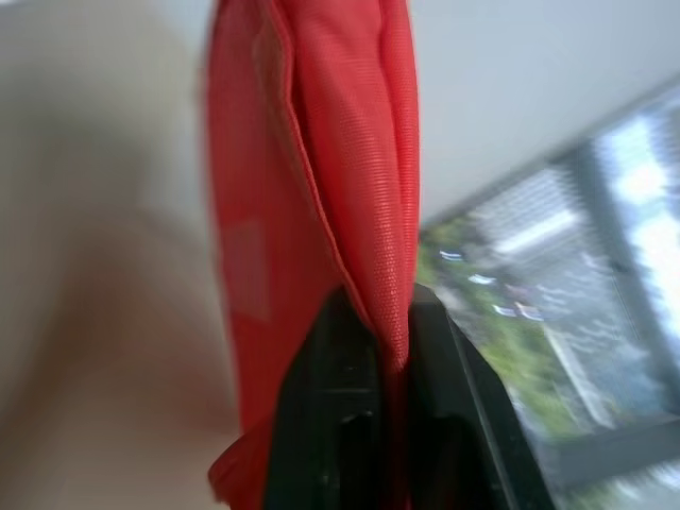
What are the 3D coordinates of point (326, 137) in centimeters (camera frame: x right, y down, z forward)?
(-0.2, -2.1, 7.4)

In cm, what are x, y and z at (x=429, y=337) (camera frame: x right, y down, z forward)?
(1.4, 1.3, 6.7)

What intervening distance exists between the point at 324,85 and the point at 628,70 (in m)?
0.98

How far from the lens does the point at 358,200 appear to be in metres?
0.07

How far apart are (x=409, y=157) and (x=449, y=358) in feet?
0.13

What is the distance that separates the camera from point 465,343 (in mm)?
67

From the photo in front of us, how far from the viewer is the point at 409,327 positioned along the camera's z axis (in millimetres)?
70

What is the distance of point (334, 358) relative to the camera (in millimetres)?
63

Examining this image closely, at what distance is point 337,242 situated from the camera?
0.07 metres

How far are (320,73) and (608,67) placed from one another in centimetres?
94.2

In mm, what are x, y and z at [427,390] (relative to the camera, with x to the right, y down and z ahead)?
(13, 19, 60)

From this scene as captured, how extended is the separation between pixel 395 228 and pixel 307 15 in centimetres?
4.8

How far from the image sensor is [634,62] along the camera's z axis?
0.80 meters

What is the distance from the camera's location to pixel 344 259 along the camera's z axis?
0.07 metres

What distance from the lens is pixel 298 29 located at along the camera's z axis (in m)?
0.08

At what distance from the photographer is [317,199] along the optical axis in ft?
0.24

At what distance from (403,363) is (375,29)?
6.8 centimetres

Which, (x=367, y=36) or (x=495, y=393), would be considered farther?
(x=367, y=36)

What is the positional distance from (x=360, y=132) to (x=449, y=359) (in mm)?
40
